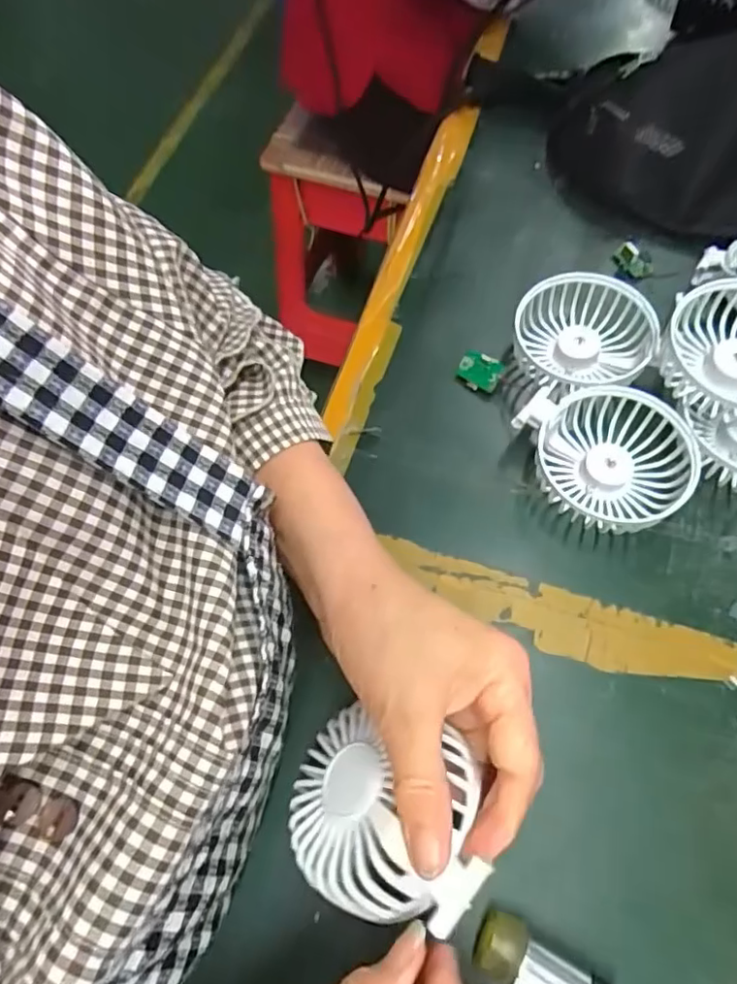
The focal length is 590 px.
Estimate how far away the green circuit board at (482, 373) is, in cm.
41.1
